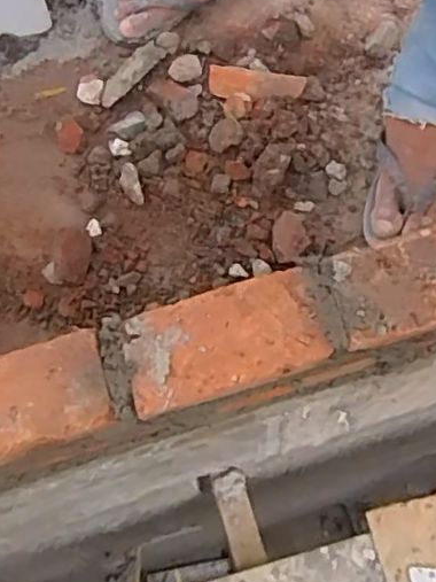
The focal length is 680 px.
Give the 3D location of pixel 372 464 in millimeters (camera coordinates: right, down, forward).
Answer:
(476, 519, 2223)

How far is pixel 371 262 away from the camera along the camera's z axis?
0.650 m

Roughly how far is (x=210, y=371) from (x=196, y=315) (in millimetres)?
54

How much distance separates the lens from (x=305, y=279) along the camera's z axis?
65.2 centimetres

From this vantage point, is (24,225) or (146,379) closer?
(146,379)

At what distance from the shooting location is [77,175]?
0.868m

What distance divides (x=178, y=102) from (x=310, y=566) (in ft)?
2.441

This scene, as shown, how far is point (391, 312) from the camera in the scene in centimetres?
63.4

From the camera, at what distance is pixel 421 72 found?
73.7 centimetres

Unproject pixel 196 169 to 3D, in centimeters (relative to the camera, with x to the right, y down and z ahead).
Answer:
(-2.7, -15.5, 84.5)

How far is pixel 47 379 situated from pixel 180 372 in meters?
0.122

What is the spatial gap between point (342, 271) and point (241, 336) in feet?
0.372

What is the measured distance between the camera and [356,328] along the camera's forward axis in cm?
63.3

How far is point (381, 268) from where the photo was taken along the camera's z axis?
2.126ft

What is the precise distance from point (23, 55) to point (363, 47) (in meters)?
0.474

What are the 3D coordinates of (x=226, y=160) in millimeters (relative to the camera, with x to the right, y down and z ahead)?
(11, -165, 834)

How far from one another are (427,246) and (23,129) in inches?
21.70

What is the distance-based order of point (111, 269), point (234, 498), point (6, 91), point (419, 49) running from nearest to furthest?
point (419, 49)
point (111, 269)
point (6, 91)
point (234, 498)

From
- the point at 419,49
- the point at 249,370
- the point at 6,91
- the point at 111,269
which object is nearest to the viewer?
the point at 249,370

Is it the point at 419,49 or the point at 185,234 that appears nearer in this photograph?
the point at 419,49

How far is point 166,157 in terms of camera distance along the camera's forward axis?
0.842 metres

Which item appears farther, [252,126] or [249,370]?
[252,126]

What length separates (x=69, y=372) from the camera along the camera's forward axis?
0.640 metres
